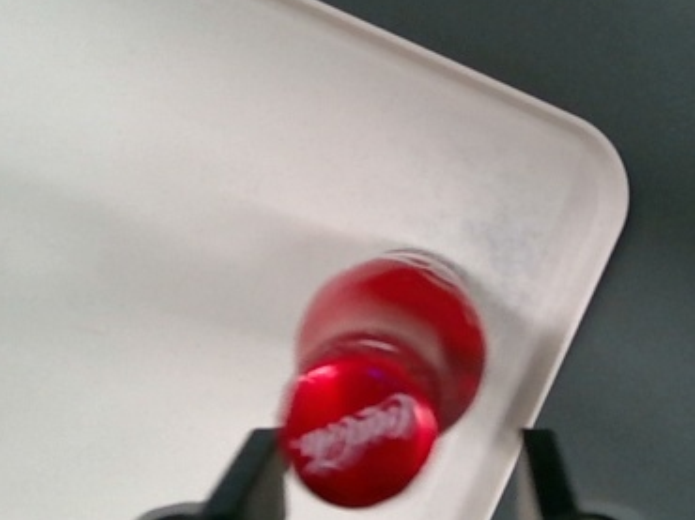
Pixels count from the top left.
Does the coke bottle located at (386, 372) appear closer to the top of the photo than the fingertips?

yes

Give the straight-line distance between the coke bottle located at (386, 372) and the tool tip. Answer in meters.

roughly 0.022 meters

